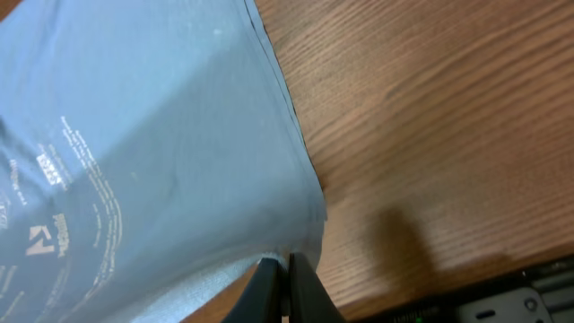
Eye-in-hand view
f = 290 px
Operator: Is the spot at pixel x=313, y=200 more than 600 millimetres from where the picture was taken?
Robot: nope
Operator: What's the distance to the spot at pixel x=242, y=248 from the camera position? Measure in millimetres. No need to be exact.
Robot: 329 millimetres
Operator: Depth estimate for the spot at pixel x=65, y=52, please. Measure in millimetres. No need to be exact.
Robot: 330 millimetres
